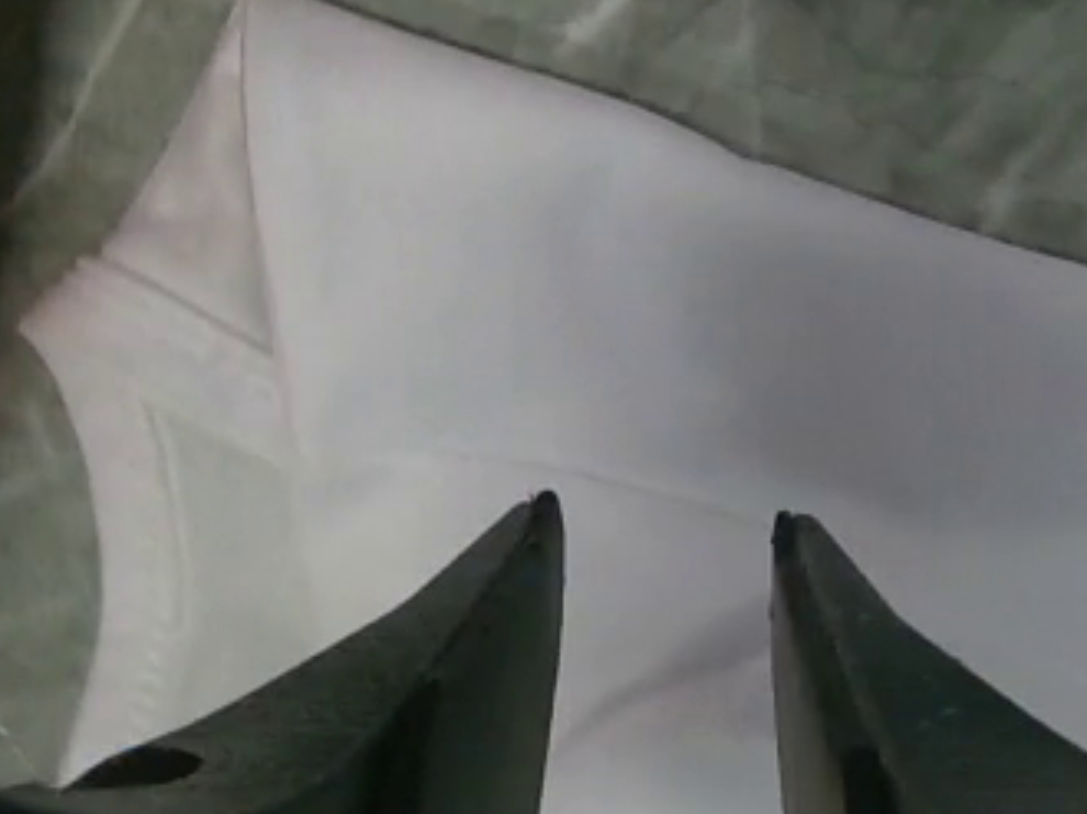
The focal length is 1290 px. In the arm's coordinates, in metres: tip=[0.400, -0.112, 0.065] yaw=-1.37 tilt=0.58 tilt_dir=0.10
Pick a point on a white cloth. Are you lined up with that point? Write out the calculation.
White cloth: at (416, 285)
Where the gripper would land: (659, 406)
Gap right in the image ≈ -0.035 m
Gap up in the image ≈ 0.018 m
Image right, in the arm's axes = (cos(yaw), sin(yaw)) = (cos(-1.37), sin(-1.37)) = (0.199, -0.980)
Image up, in the arm's axes = (-sin(yaw), cos(yaw)) = (0.980, 0.199)
Move = gap right × image right + gap up × image up = -0.035 × (0.199, -0.980) + 0.018 × (0.980, 0.199) = (0.011, 0.038) m
New position = tip + move = (0.400, -0.112) + (0.011, 0.038) = (0.411, -0.074) m
Distance to move = √(0.011² + 0.038²) = 0.040 m
Lined up (within 0.02 m)? 0.040 ≥ 0.02, so no
